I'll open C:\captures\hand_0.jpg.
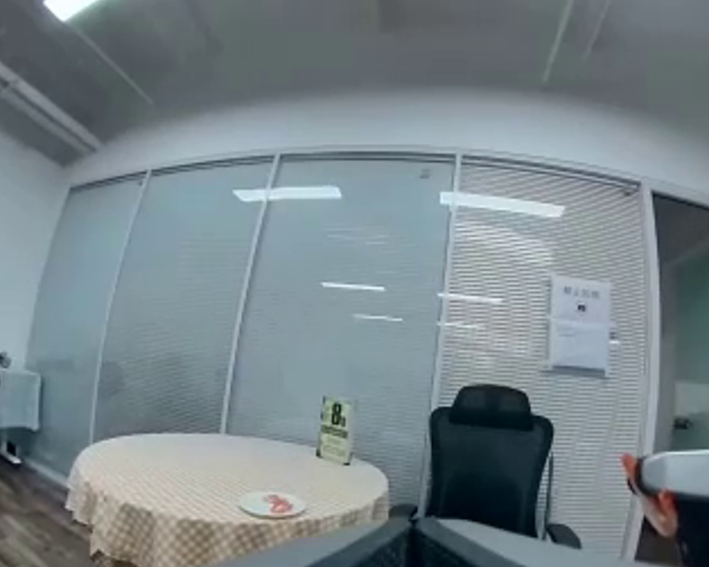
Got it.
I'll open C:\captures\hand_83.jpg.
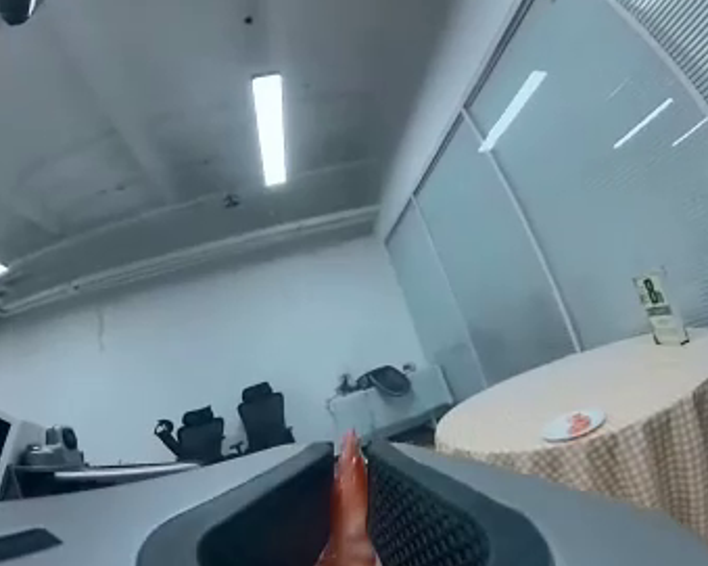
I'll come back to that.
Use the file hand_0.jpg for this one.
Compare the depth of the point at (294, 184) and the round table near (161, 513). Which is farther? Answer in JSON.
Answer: {"answer": "point at (294, 184)"}
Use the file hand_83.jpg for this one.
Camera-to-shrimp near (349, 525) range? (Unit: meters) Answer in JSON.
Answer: {"answer_m": 0.09}
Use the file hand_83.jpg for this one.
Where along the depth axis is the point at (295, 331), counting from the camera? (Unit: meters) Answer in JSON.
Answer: {"answer_m": 3.64}
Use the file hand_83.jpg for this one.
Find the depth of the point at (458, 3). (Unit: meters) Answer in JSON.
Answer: {"answer_m": 1.60}
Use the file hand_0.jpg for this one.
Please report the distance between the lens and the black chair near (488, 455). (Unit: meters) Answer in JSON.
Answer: {"answer_m": 1.18}
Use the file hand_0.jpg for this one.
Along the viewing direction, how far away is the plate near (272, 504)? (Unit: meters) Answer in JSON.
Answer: {"answer_m": 0.68}
